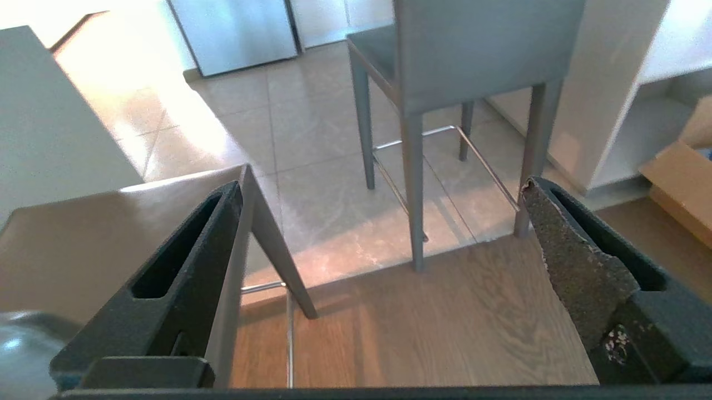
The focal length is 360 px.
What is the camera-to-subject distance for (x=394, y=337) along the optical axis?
93.9cm

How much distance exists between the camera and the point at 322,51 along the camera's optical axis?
226.2 cm

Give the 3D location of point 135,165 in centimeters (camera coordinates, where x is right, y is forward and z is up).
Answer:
(-104.6, 165.8, 18.6)

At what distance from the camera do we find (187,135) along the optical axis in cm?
177.7

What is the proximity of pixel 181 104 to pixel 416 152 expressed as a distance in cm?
173.7

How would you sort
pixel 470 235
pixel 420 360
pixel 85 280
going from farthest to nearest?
1. pixel 470 235
2. pixel 420 360
3. pixel 85 280

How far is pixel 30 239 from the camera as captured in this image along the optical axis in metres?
0.536

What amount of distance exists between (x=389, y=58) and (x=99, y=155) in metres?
0.980

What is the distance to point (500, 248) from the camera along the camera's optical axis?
1087mm

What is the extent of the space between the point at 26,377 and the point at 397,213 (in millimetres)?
1105

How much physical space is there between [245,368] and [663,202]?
133.4 cm

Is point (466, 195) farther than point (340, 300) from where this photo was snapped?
Yes

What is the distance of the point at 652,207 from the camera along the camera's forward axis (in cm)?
112.3

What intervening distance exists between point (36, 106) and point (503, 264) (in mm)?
1349

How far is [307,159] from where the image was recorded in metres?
1.510

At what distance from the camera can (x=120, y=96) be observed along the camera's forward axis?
2.200 meters

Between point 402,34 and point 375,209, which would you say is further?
point 375,209

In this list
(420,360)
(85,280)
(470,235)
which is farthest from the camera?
(470,235)

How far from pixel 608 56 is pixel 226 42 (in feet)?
6.375

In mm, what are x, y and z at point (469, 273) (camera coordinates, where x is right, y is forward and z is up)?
(324, 1042, -201)

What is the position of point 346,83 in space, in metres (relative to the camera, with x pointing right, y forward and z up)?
(-0.066, 1.942, 0.661)

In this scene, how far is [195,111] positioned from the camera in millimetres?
1939

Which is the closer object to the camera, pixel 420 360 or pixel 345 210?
pixel 420 360
